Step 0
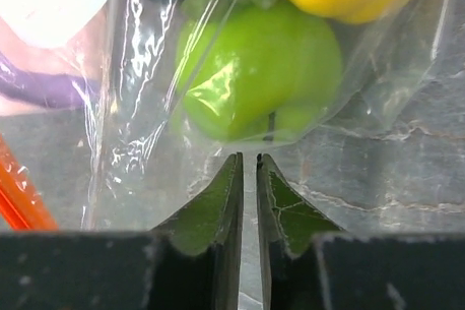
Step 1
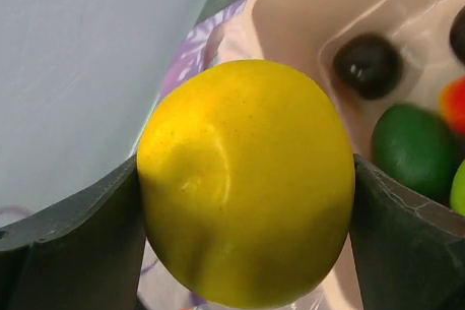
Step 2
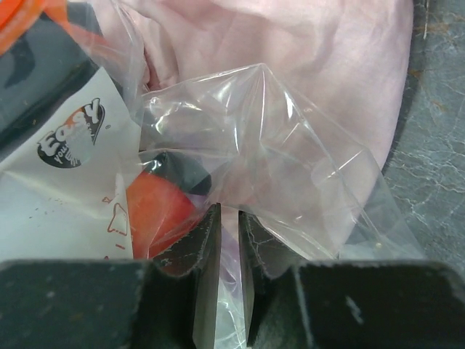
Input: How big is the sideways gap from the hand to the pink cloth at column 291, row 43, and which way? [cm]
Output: 3.0 to the right
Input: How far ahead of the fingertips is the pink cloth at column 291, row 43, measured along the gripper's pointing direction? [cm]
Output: 5.4
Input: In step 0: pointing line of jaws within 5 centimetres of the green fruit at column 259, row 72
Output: Yes.
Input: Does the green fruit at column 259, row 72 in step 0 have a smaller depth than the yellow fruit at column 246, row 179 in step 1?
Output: No.
